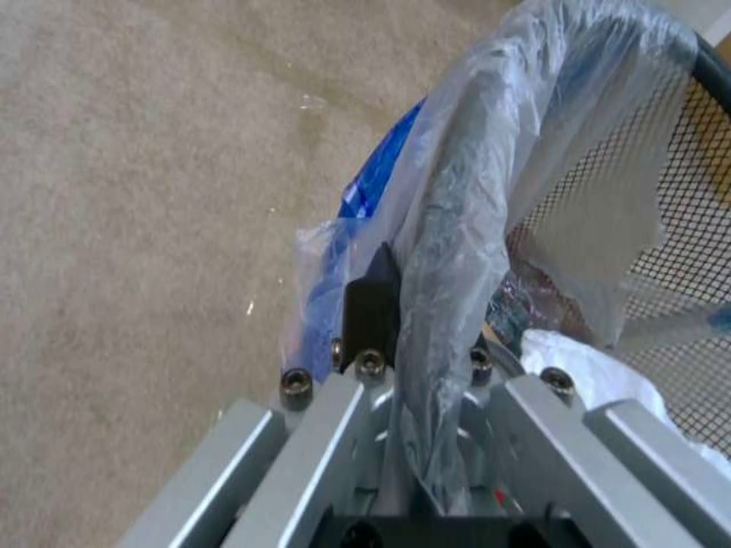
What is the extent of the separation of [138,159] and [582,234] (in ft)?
1.757

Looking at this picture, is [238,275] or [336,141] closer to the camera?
[238,275]

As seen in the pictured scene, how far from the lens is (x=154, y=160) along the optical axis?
20.36 inches

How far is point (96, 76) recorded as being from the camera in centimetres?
52.6

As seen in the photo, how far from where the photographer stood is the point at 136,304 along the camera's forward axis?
454 millimetres

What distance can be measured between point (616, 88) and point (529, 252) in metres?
0.093

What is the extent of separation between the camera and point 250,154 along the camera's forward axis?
0.578 meters

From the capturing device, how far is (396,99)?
29.69 inches

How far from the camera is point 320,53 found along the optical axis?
28.24 inches

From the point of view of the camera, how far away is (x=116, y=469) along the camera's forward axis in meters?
0.401

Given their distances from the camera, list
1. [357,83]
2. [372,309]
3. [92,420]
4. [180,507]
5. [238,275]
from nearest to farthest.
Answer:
[180,507] → [372,309] → [92,420] → [238,275] → [357,83]

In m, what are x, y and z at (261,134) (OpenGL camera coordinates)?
(-0.165, 0.166, -0.599)

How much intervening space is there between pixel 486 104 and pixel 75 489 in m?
0.478

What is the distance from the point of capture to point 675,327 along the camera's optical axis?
20.9 cm

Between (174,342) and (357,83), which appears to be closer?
(174,342)

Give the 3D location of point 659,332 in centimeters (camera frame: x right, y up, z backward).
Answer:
(17.0, -2.6, -21.4)

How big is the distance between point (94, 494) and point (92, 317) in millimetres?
148

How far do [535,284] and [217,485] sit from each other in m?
0.217

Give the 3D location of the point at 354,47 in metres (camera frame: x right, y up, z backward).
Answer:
(-0.020, 0.343, -0.760)

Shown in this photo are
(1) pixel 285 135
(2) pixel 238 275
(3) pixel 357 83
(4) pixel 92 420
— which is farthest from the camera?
(3) pixel 357 83

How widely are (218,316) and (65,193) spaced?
220 mm

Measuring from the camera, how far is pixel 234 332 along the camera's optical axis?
483 millimetres

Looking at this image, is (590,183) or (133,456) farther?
(133,456)
